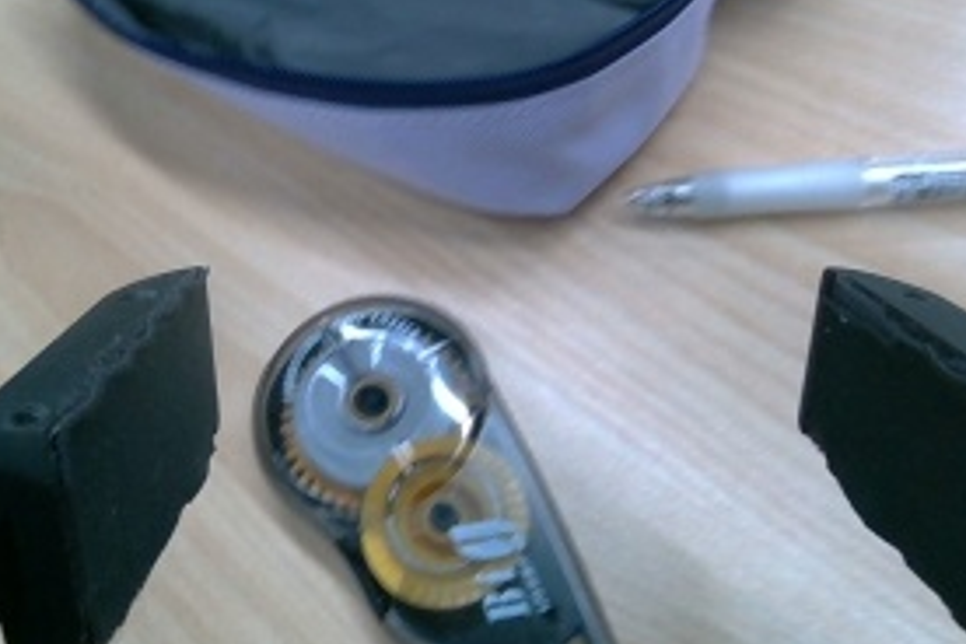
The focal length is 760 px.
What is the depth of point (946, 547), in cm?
7.2
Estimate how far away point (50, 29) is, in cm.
26.4
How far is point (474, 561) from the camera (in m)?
0.137
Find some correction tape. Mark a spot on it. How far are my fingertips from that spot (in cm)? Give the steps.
Where the fingertips would meet: at (506, 306), depth ≈ 11.2 cm
Correction tape: at (390, 439), depth ≈ 15.2 cm
Ahead = object depth - fingertip depth = 15.2 - 11.2 = 4.0 cm
Right of the fingertips ≈ -2.0 cm
Down from the fingertips ≈ 2.9 cm
Total distance = √(ahead² + right² + down²) = √(4.0² + (-2.0)² + 2.9²) = 5.3 cm
